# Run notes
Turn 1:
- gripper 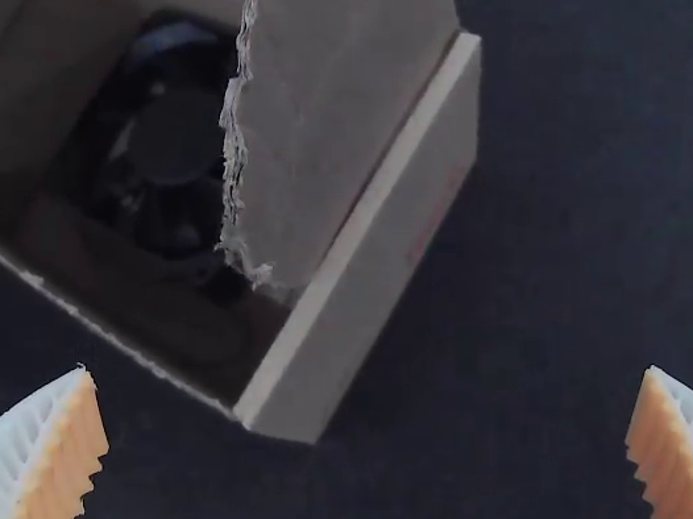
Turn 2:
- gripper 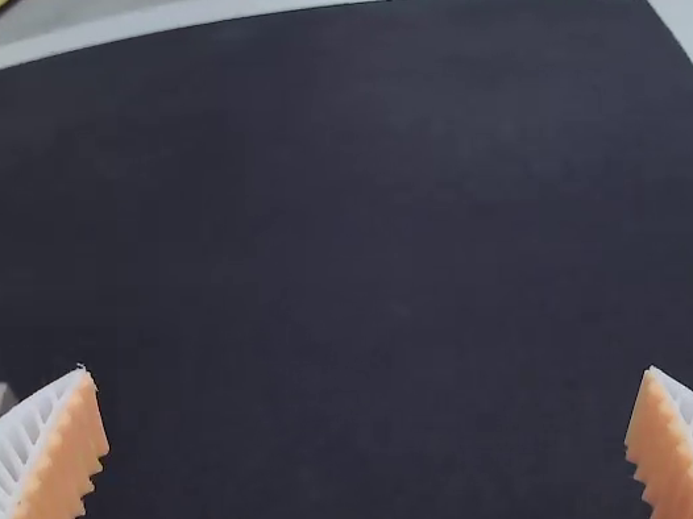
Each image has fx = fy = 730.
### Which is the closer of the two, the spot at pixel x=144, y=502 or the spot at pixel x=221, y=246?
The spot at pixel x=144, y=502 and the spot at pixel x=221, y=246 differ in depth, and the closer of them is the spot at pixel x=144, y=502.

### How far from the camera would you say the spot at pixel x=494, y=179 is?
Judging by eye, the spot at pixel x=494, y=179 is 0.547 m from the camera.

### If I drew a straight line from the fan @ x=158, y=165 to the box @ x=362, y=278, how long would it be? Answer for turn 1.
The straight-line distance between the fan @ x=158, y=165 and the box @ x=362, y=278 is 0.129 m.

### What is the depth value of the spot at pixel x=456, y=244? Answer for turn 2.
The spot at pixel x=456, y=244 sits 0.493 m from the camera.

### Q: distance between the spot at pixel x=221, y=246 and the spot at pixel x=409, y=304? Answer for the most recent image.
As the crow flies, the spot at pixel x=221, y=246 to the spot at pixel x=409, y=304 is 0.157 m.

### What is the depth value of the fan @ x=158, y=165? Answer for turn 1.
Relative to the camera, the fan @ x=158, y=165 sits at a depth of 0.299 m.

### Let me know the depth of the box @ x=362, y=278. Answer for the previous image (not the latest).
Judging by eye, the box @ x=362, y=278 is 0.214 m from the camera.

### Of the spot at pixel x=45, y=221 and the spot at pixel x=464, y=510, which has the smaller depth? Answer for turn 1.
Of the spot at pixel x=45, y=221 and the spot at pixel x=464, y=510, the shallower in depth is the spot at pixel x=464, y=510.

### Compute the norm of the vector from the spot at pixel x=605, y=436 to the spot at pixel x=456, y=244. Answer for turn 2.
A string stretched from the spot at pixel x=605, y=436 to the spot at pixel x=456, y=244 would measure 0.186 m.

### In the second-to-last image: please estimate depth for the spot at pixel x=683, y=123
Judging by eye, the spot at pixel x=683, y=123 is 0.278 m from the camera.

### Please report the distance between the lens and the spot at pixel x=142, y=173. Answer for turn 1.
The spot at pixel x=142, y=173 has a depth from the camera of 0.299 m.

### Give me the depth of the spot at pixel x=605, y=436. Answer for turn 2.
Judging by eye, the spot at pixel x=605, y=436 is 0.351 m from the camera.

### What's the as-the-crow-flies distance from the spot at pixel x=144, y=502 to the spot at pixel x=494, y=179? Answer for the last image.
The spot at pixel x=144, y=502 and the spot at pixel x=494, y=179 sit about 0.349 m from each other.

